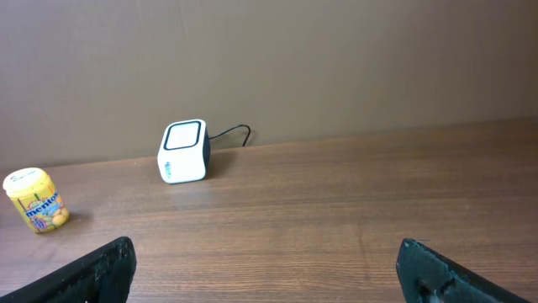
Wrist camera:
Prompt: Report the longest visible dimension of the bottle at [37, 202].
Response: 4.3in.

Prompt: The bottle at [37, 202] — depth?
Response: 16.8in.

